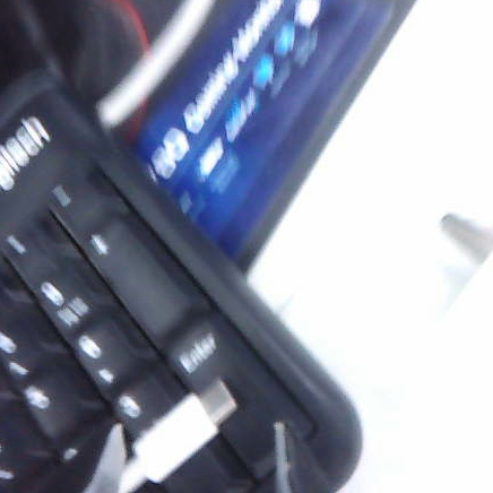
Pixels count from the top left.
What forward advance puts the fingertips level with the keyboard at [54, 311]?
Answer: Close to 4.6 centimeters.
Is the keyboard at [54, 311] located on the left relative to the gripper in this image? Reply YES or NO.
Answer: YES
